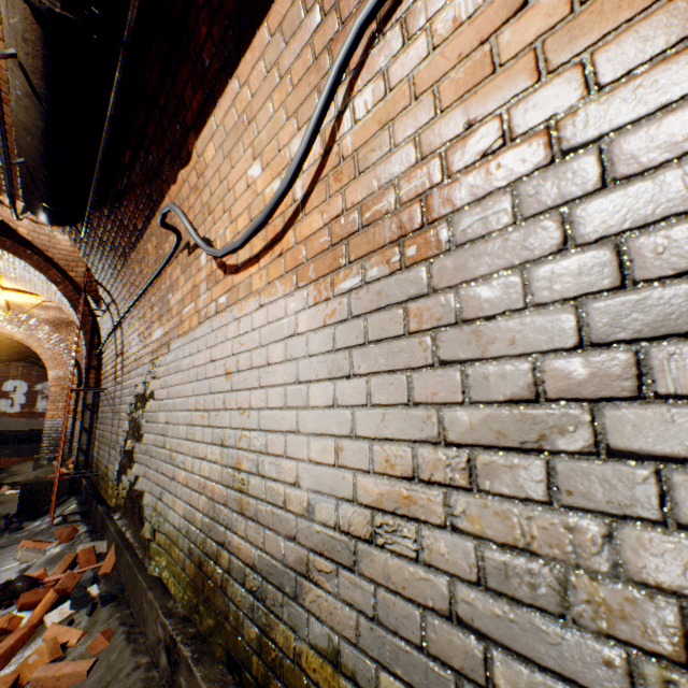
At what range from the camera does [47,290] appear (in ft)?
25.0

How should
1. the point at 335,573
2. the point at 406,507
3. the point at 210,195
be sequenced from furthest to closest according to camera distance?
the point at 210,195 → the point at 335,573 → the point at 406,507

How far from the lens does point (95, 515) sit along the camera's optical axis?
4.30m

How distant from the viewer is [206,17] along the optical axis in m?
1.73

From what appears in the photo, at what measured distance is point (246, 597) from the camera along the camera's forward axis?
56.4 inches

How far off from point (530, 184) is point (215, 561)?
2002 mm

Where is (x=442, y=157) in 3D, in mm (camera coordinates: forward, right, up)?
(878, 251, 476)

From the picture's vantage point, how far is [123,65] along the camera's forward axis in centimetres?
174

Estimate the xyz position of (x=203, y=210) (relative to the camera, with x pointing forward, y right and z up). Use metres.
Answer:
(2.23, -0.91, 0.87)

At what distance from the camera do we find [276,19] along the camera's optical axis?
4.71 feet

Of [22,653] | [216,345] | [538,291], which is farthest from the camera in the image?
[22,653]

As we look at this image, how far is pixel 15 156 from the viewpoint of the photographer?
12.8 feet

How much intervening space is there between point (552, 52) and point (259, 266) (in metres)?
1.27

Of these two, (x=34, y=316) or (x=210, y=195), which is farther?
(x=34, y=316)

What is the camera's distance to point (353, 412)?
41.5 inches

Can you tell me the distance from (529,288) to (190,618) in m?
2.32

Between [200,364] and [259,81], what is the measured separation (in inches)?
61.4

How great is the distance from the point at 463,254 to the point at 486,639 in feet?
2.66

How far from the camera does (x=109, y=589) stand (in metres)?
2.51

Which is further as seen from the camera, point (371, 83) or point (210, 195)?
point (210, 195)

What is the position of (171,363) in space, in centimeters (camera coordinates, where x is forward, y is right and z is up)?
(270, -135, -16)

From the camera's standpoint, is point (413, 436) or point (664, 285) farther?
point (413, 436)

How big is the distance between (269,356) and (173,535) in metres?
1.61
